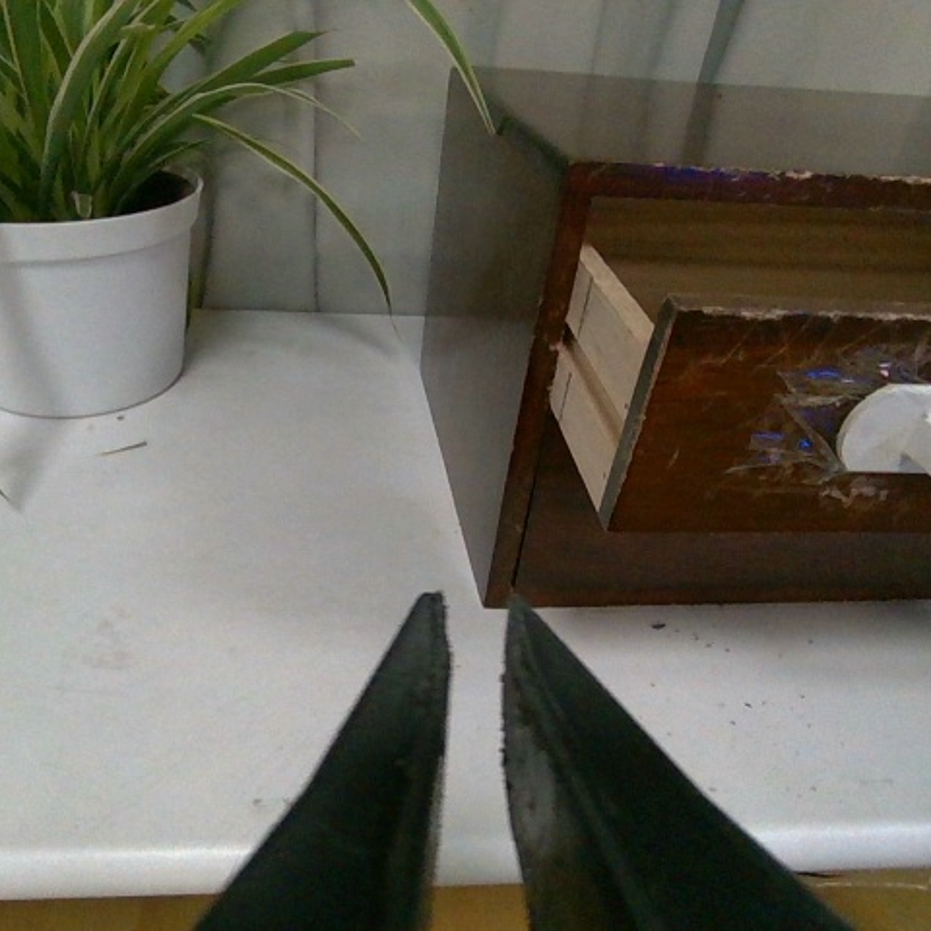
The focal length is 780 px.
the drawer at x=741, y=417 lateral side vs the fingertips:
Right
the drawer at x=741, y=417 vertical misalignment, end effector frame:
Down by 30 millimetres
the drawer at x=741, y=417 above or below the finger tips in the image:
Above
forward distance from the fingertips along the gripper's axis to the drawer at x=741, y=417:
122 millimetres
